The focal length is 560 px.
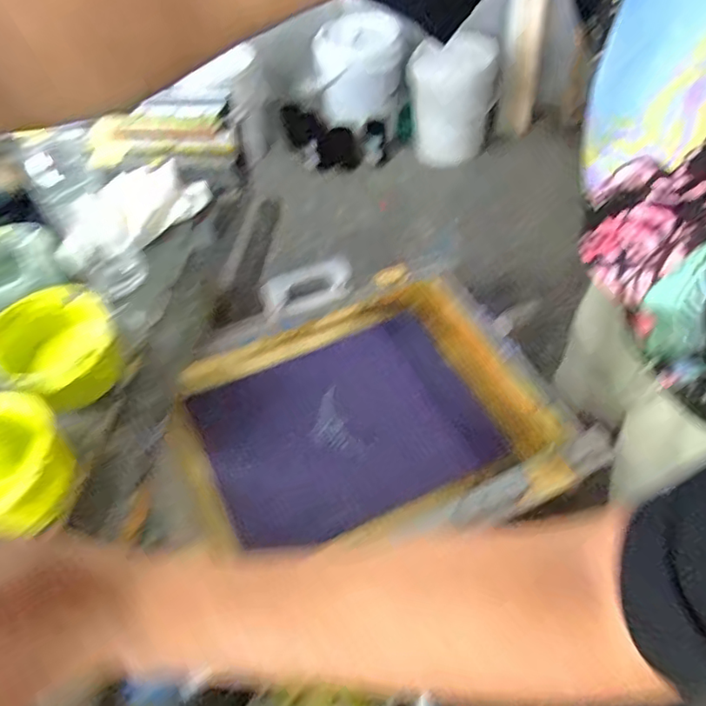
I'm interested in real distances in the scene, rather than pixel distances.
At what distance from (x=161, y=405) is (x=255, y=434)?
114 mm

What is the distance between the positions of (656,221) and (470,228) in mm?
1690

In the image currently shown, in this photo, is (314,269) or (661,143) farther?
(314,269)

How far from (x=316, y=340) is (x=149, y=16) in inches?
19.37

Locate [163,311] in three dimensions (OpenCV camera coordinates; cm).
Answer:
(-22.7, -5.0, 66.8)

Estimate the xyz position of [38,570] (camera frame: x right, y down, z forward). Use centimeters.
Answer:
(-14.9, 10.3, 26.4)

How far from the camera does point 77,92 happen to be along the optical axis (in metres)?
0.30

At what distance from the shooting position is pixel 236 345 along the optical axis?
72.9 centimetres

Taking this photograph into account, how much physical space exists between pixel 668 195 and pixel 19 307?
1.860 ft

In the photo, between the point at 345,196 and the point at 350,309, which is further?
the point at 345,196

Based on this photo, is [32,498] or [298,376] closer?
[32,498]

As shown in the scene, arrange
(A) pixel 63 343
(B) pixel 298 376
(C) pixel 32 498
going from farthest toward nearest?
(B) pixel 298 376, (A) pixel 63 343, (C) pixel 32 498

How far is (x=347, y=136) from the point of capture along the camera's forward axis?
220.5 centimetres

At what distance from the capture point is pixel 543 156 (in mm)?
2023

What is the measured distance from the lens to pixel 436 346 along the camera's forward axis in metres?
0.75

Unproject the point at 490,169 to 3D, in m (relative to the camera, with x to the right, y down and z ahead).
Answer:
(0.545, -0.724, 2.201)

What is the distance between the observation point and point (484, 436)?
664mm

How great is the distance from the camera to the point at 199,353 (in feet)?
2.33

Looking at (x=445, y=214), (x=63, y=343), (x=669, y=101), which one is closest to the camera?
(x=669, y=101)

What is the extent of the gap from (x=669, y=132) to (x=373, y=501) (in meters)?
0.46

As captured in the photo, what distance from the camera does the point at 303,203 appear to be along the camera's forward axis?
7.082ft

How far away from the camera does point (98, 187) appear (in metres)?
0.78

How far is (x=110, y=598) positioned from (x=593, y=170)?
1.166 feet
